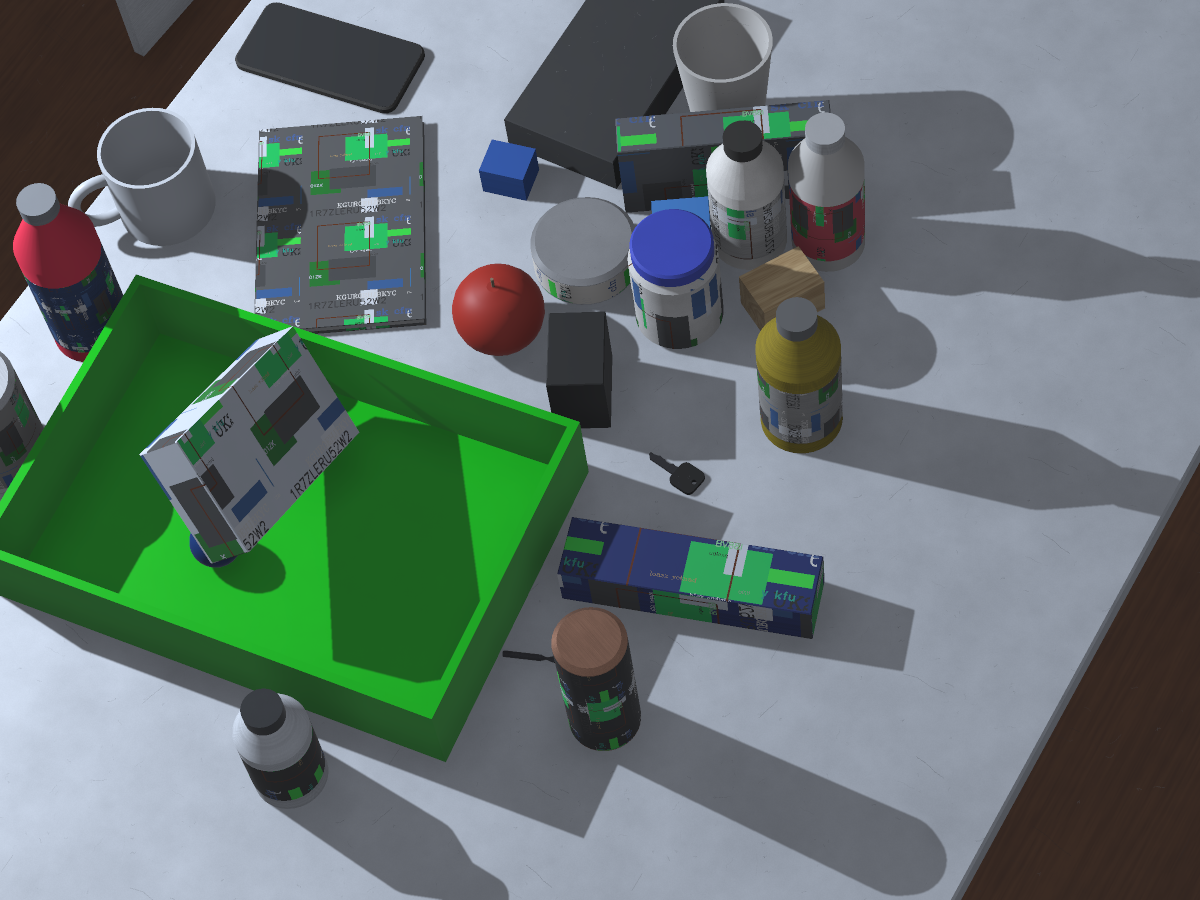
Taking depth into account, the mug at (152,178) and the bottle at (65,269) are 0.2 metres apart.
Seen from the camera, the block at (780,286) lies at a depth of 2.2 metres.
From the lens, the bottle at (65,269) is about 2.2 metres away.
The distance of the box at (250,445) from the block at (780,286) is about 0.4 metres.
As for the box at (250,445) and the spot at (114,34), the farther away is the spot at (114,34).
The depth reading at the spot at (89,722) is 2.1 metres.
